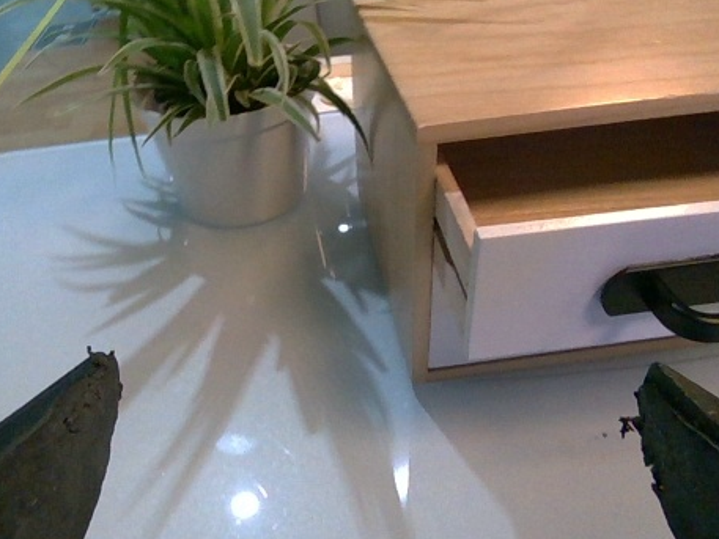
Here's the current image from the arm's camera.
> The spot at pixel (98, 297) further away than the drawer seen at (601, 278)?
yes
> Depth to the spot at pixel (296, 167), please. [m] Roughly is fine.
0.62 m
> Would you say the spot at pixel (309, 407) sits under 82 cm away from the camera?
yes
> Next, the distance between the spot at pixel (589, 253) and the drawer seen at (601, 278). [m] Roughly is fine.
0.02 m
